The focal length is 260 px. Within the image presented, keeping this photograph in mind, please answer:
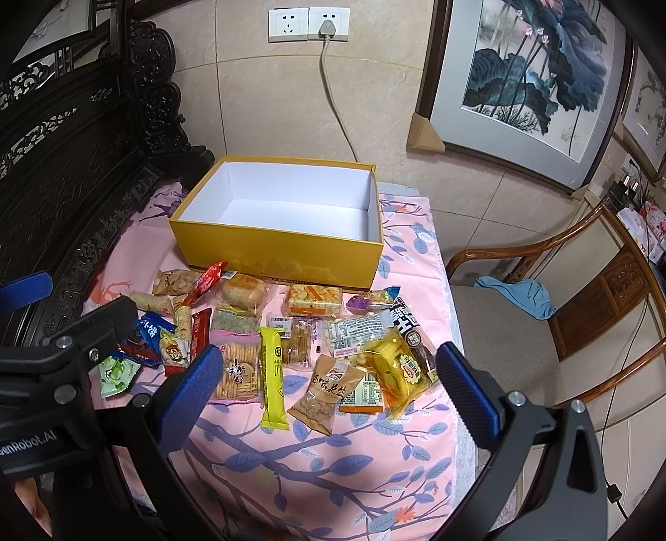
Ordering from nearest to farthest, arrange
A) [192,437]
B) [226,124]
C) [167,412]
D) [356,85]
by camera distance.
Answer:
1. [167,412]
2. [192,437]
3. [356,85]
4. [226,124]

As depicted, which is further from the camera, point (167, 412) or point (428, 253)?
point (428, 253)

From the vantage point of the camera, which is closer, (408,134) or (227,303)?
(227,303)

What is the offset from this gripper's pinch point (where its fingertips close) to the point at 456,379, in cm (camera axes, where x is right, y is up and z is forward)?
(4.9, -0.6, -4.3)

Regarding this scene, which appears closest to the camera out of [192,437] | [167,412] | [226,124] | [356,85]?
[167,412]

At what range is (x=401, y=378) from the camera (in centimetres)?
28.6

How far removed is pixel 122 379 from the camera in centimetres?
25.7

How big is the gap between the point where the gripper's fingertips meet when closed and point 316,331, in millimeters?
255

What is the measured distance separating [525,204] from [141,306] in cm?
106.8

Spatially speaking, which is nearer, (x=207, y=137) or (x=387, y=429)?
(x=387, y=429)

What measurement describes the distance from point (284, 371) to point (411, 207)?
0.469 meters

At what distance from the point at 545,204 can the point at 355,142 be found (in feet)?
2.277

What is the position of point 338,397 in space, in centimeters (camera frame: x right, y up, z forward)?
(1.0, -15.1, 28.5)

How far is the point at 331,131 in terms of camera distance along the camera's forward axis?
56.2 cm

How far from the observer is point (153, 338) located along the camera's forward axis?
12.13 inches

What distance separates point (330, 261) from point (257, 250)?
0.106 meters

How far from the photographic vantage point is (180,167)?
0.544 metres

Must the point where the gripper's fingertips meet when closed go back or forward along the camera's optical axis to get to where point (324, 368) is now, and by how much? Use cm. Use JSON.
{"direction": "forward", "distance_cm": 18.5}

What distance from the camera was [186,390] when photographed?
2.98 inches

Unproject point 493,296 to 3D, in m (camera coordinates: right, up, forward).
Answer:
(0.563, -0.082, 0.752)

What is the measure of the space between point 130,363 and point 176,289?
150 mm

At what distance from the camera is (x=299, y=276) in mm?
400

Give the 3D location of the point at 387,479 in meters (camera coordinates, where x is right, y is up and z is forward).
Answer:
(0.073, -0.262, 0.241)

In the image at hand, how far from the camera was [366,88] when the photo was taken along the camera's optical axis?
1.536 feet

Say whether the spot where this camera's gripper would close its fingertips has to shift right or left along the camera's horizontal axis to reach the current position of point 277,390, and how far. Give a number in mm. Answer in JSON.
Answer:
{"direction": "left", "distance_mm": 67}

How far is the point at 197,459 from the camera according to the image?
0.771 ft

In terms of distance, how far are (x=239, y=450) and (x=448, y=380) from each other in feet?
0.970
